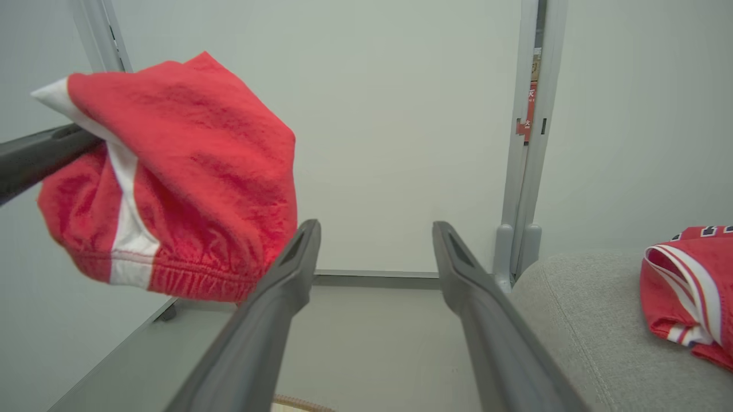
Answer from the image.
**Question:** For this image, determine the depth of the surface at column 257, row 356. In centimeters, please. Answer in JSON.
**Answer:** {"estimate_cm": 6.1}

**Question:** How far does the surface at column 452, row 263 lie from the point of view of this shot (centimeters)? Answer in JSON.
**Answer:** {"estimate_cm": 8.7}

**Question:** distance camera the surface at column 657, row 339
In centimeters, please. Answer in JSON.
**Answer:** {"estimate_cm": 25.6}

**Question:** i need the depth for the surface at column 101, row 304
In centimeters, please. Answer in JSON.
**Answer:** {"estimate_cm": 62.2}

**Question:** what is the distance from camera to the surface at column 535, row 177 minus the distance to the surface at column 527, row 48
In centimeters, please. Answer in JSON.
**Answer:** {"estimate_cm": 9.4}

